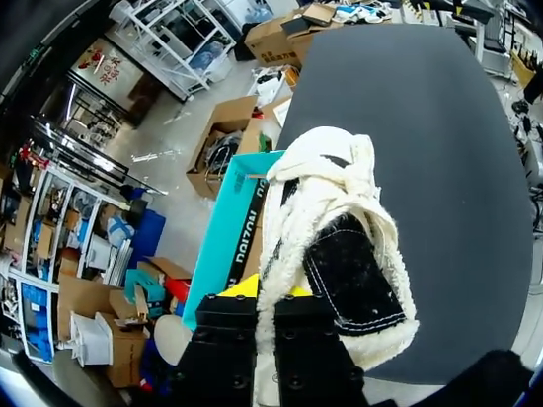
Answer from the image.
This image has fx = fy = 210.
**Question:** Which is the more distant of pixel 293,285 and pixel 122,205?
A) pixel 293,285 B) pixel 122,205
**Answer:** B

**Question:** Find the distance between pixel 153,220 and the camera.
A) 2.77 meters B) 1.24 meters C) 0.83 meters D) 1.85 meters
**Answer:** D

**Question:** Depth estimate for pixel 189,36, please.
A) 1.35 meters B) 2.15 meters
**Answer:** B

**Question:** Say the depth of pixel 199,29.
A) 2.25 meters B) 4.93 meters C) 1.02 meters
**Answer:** A

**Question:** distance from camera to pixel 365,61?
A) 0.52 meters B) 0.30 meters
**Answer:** A

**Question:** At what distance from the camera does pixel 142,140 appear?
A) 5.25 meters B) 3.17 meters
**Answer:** B

